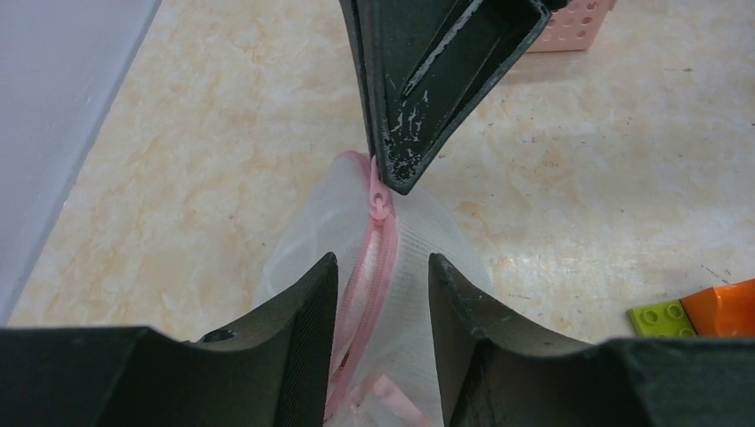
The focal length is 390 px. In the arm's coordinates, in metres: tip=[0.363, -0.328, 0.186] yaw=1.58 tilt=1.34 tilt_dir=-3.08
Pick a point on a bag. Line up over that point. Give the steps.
Bag: pixel (378, 227)
Going straight down, the gripper lands at: (385, 265)
Gap right in the image ≈ -0.002 m
Gap up in the image ≈ 0.014 m
Image right, in the arm's axes = (cos(yaw), sin(yaw)) = (cos(1.58), sin(1.58)) = (-0.009, 1.000)
Image up, in the arm's axes = (-sin(yaw), cos(yaw)) = (-1.000, -0.009)
Move = gap right · image right + gap up · image up = -0.002 · (-0.009, 1.000) + 0.014 · (-1.000, -0.009) = (-0.014, -0.002) m
Target = tip + move = (0.363, -0.328) + (-0.014, -0.002) = (0.349, -0.330) m
Distance to move = √((-0.014)² + (-0.002)²) = 0.014 m
Lined up already (within 0.02 m)? 0.014 < 0.02, so yes
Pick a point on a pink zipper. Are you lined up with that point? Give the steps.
Pink zipper: pixel (365, 293)
Going straight down, the gripper lands at: (385, 265)
Gap right in the image ≈ -0.009 m
Gap up in the image ≈ -0.010 m
Image right, in the arm's axes = (cos(yaw), sin(yaw)) = (cos(1.58), sin(1.58)) = (-0.009, 1.000)
Image up, in the arm's axes = (-sin(yaw), cos(yaw)) = (-1.000, -0.009)
Move = gap right · image right + gap up · image up = -0.009 · (-0.009, 1.000) + (-0.010) · (-1.000, -0.009) = (0.010, -0.009) m
Target = tip + move = (0.363, -0.328) + (0.010, -0.009) = (0.373, -0.337) m
Distance to move = √(0.010² + (-0.009)²) = 0.013 m
Lined up (within 0.02 m)? 0.013 < 0.02, so yes
